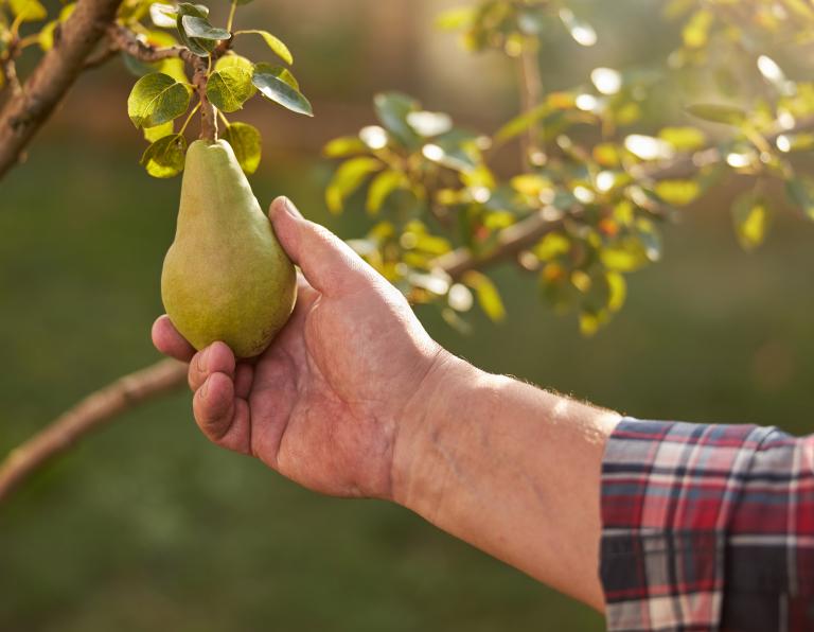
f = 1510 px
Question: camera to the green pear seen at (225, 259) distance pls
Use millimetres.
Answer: Approximately 652 mm.

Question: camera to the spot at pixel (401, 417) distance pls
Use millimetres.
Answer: Approximately 675 mm.

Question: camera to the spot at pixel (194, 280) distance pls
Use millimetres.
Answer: Approximately 653 mm.

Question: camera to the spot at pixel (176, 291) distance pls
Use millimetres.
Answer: Approximately 660 mm.

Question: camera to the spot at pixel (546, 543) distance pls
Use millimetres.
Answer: Approximately 607 mm.

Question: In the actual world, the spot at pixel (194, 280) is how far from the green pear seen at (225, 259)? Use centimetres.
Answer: Approximately 1.6 cm.

